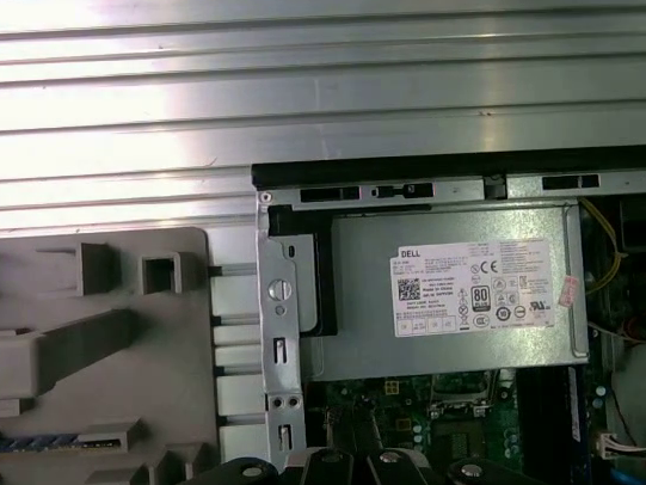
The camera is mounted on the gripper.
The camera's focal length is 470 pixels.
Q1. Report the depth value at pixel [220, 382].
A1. 376 mm

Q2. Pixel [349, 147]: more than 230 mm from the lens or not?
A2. yep

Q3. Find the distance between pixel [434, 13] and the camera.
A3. 389 mm

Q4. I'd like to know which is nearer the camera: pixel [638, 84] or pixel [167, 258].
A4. pixel [167, 258]

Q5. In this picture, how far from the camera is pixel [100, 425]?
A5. 364 mm

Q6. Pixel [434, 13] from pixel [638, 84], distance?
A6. 182 mm

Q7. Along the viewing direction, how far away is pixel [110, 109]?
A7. 381 mm

